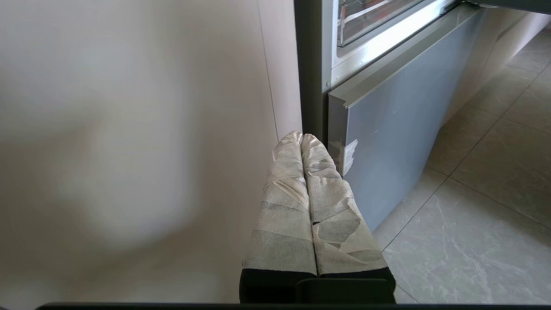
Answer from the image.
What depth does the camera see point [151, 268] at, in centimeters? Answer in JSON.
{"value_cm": 47.8}
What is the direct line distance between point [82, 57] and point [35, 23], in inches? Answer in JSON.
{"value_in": 1.6}
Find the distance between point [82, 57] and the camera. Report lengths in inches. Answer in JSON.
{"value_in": 10.4}
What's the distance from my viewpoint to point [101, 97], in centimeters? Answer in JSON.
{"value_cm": 29.2}
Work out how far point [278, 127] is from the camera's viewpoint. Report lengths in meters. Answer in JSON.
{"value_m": 0.528}
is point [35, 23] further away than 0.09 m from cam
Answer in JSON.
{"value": true}
